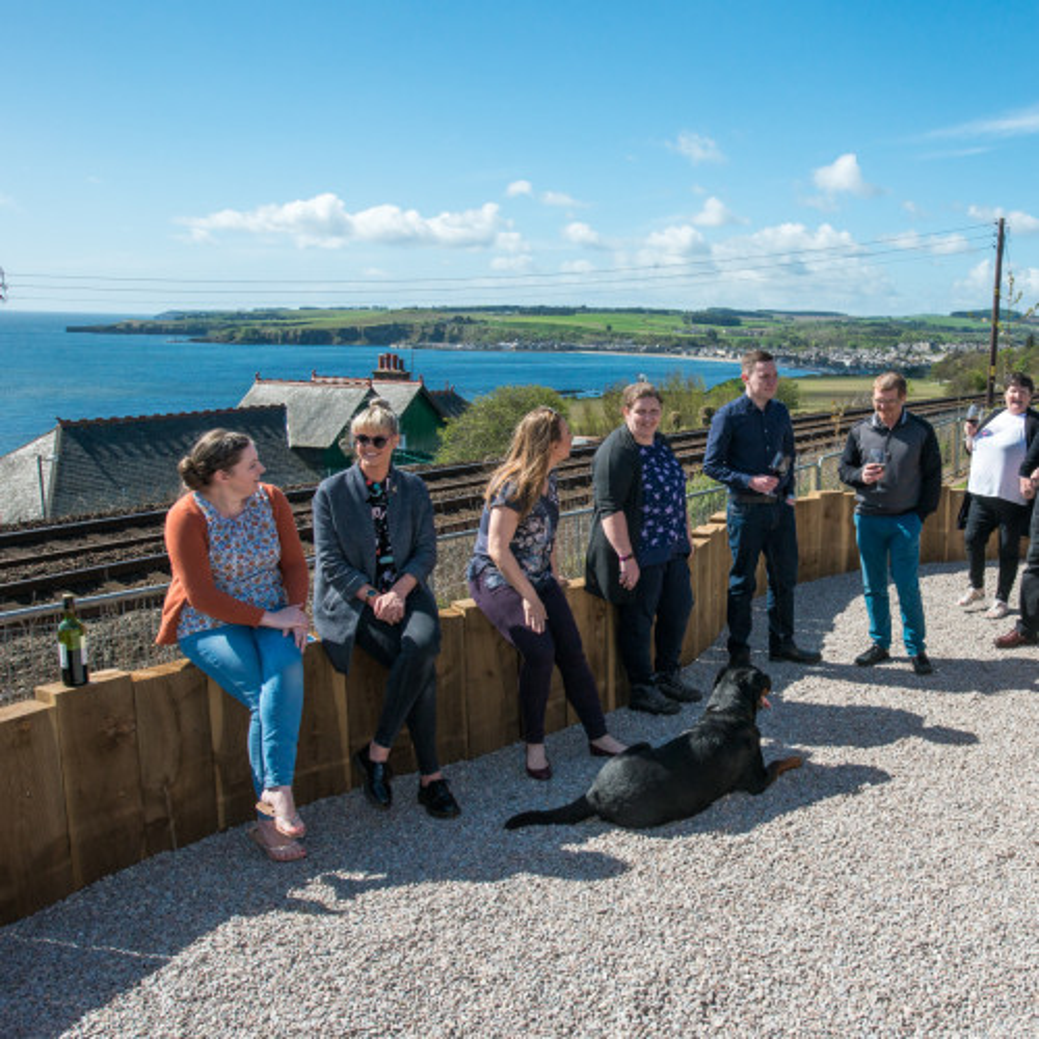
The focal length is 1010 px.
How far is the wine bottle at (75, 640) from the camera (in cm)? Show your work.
Opposite edges: (69, 594), (75, 687)
Actual span ≈ 33.6 cm
Span in pixels = √((75 − 69)² + (687 − 594)²) = 93 px
Depth = focal length × actual span ÷ span in pixels = 1010 × 33.6 ÷ 93 = 364.9 cm
